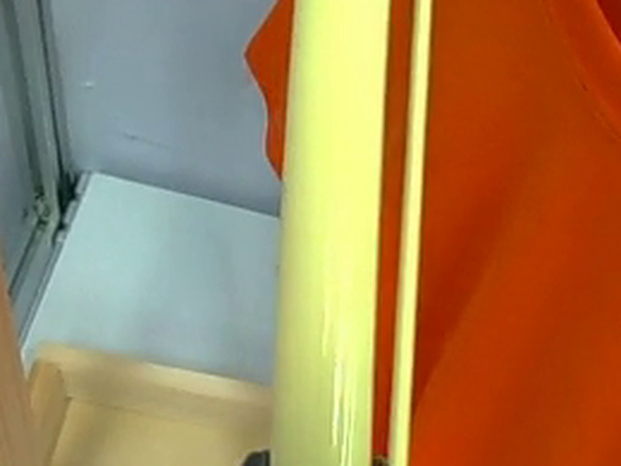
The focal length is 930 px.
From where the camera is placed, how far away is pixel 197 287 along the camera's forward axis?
704mm

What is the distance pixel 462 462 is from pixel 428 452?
21 mm

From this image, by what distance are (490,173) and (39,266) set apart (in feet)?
1.510

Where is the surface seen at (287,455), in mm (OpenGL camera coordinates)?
(-3, -25, -102)

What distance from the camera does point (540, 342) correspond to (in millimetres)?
328

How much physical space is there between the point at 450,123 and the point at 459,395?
0.111m

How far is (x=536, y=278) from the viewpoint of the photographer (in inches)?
12.76

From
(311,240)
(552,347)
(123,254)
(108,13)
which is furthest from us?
(123,254)

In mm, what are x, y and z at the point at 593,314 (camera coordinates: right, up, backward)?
(94, -27, -304)

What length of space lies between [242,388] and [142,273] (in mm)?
144

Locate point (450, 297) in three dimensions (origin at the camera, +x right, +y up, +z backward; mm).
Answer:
(56, -26, -374)

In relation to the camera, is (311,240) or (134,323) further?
(134,323)

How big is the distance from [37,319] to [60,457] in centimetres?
11.2

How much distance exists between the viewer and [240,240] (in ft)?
2.411

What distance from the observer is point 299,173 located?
107 mm

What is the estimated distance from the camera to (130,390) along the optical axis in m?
0.617

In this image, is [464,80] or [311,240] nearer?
[311,240]

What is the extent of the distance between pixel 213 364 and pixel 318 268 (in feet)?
1.884

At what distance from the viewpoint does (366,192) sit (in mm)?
107

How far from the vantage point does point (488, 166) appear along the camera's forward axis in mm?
337

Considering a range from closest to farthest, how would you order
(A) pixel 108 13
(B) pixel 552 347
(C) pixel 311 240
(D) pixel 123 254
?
(C) pixel 311 240 → (B) pixel 552 347 → (A) pixel 108 13 → (D) pixel 123 254

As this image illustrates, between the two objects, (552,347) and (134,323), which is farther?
(134,323)

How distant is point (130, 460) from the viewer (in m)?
0.610
